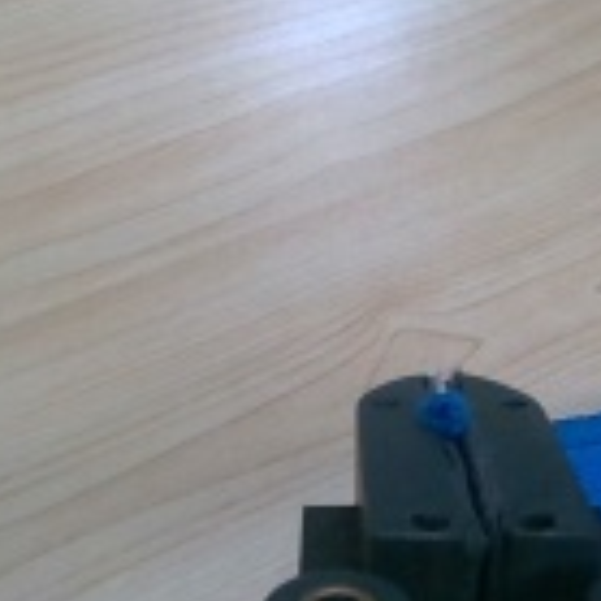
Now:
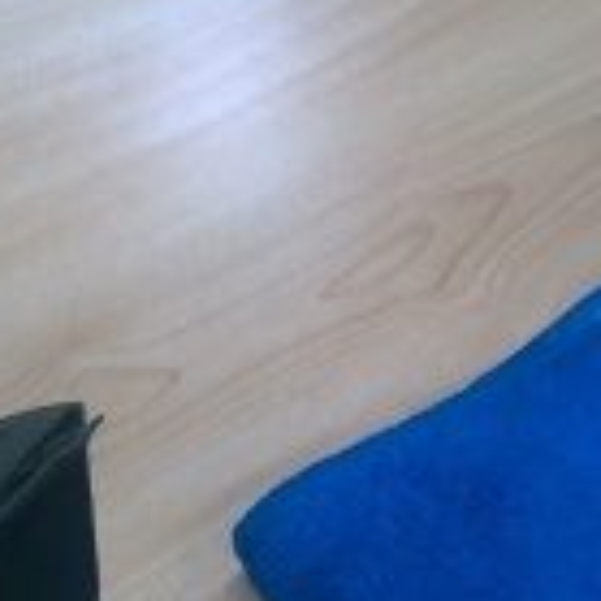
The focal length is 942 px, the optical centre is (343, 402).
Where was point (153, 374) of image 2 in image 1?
[459, 339]
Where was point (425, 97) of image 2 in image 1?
out of view
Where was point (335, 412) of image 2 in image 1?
out of view
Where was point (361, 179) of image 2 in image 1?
out of view
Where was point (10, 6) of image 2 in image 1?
out of view
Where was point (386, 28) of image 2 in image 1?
out of view
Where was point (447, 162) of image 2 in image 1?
out of view
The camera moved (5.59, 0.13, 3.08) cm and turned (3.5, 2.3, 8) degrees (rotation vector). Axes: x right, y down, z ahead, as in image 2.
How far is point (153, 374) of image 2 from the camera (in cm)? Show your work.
In image 1: (459, 339)
Lens distortion: small
Corrected for the turn = (459, 339) rotated by (-3.5, -2.3, -8) degrees = (415, 384)
Shift in x = 415 - 153 = 262 px
Pixels from centre = 415 - 343 = 72 px
Depth = (focal length * move right - pixels from centre * move ahead) / shift = (942 * 5.59 - 72 * 3.08) / 262 = (5265.78 - 221.76) / 262 = 5044.02 / 262 = 19.3 cm
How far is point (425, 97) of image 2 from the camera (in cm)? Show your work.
In image 1: out of view, so can't triangulate
Depth ≈ 25.6 cm
